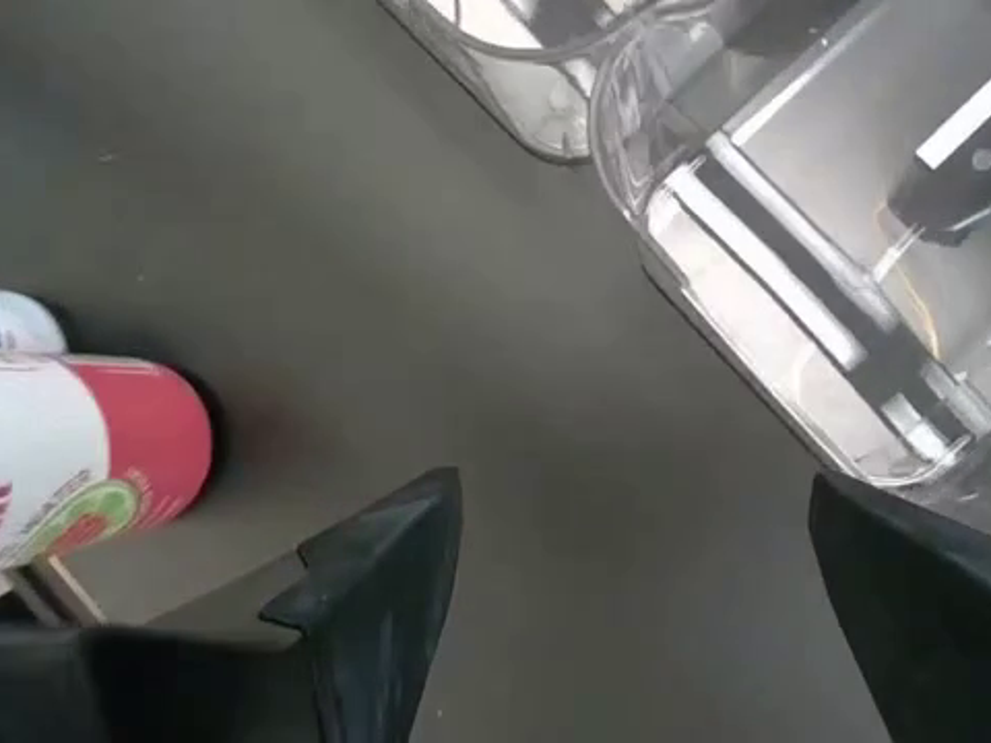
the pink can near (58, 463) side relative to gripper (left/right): left
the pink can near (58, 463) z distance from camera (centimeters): 18.5
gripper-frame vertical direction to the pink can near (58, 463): down
